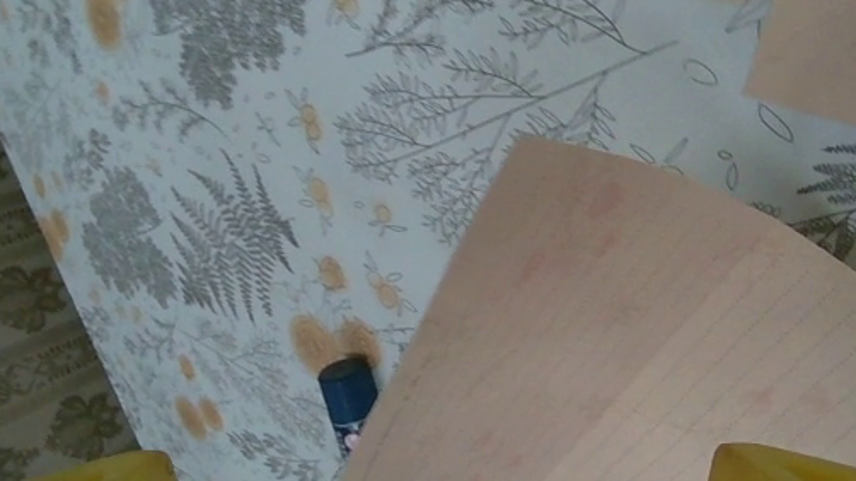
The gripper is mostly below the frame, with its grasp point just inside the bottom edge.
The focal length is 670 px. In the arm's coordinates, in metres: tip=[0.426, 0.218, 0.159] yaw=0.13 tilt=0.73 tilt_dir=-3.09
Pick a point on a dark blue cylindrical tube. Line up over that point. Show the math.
Dark blue cylindrical tube: at (350, 388)
Spot straight below the gripper: (738, 227)
Offset right in the picture: about -0.168 m
Offset up in the picture: about -0.130 m
Picture right, in the arm's axes = (cos(yaw), sin(yaw)) = (cos(0.13), sin(0.13)) = (0.992, 0.130)
Picture up, in the arm's axes = (-sin(yaw), cos(yaw)) = (-0.130, 0.992)
Move = offset right * picture right + offset up * picture up = -0.168 * (0.992, 0.130) + (-0.130) * (-0.130, 0.992) = (-0.150, -0.151) m
Goal = tip + move = (0.426, 0.218) + (-0.150, -0.151) = (0.276, 0.067) m
Distance to move = sqrt((-0.150)^2 + (-0.151)^2) = 0.213 m
Lined up before the move (within 0.02 m)? 0.213 >= 0.02, so no
